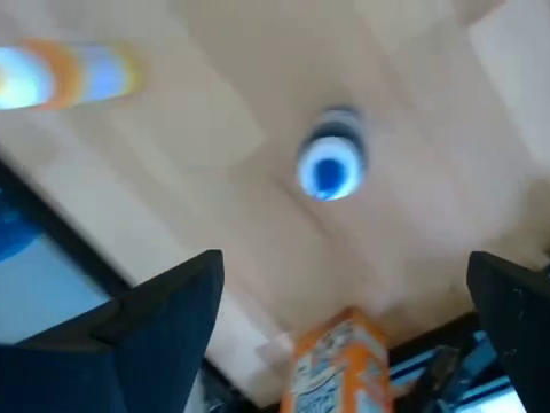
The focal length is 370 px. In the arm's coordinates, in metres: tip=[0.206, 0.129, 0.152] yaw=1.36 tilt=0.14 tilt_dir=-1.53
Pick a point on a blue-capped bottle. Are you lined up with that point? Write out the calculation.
Blue-capped bottle: at (328, 171)
Going straight down, the gripper lands at: (358, 186)
Error right in the image ≈ -0.013 m
Error up in the image ≈ 0.007 m
Image right, in the arm's axes = (cos(yaw), sin(yaw)) = (cos(1.36), sin(1.36)) = (0.209, 0.978)
Image up, in the arm's axes = (-sin(yaw), cos(yaw)) = (-0.978, 0.209)
Move = error right × image right + error up × image up = -0.013 × (0.209, 0.978) + 0.007 × (-0.978, 0.209) = (-0.010, -0.011) m
Goal = tip + move = (0.206, 0.129) + (-0.010, -0.011) = (0.196, 0.118) m
Length of the move = √((-0.010)² + (-0.011)²) = 0.015 m
Lined up (within 0.02 m)? 0.015 < 0.02, so yes
